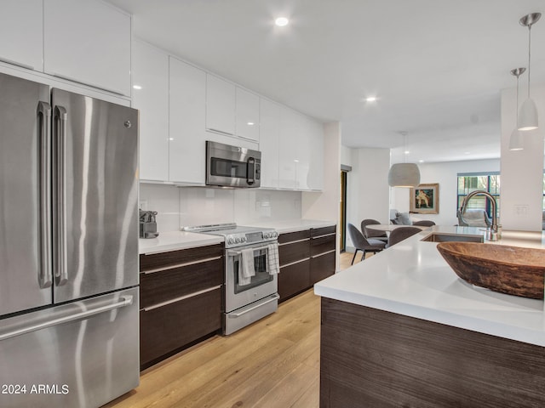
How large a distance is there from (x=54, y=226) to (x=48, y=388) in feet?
2.60

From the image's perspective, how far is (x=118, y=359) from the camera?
5.63ft

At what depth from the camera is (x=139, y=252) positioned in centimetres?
184

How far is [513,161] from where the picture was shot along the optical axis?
298 cm

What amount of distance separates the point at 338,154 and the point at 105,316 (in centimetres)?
376

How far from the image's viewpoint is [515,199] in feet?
9.76

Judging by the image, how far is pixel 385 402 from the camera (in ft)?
2.91

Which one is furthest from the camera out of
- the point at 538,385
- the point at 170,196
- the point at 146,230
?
the point at 170,196

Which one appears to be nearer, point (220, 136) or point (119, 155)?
point (119, 155)

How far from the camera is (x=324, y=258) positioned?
4109 mm

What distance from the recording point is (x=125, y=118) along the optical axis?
1735 millimetres

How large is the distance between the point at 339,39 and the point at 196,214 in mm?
2015

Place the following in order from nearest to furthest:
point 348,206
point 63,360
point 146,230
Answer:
1. point 63,360
2. point 146,230
3. point 348,206

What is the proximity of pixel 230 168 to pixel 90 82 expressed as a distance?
1404mm

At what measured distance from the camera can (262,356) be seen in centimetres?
224

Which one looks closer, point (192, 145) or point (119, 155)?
point (119, 155)

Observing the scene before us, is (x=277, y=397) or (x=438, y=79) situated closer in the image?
(x=277, y=397)

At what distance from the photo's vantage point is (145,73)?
2.26 m

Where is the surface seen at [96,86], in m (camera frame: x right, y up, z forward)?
(-1.02, 0.69, 1.71)

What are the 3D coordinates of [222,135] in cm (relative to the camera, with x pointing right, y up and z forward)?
(-49, 67, 288)

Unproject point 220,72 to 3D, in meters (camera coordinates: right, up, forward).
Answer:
(-0.49, 1.25, 2.79)

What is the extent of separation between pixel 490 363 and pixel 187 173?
7.58 ft

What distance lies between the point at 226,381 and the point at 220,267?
849mm
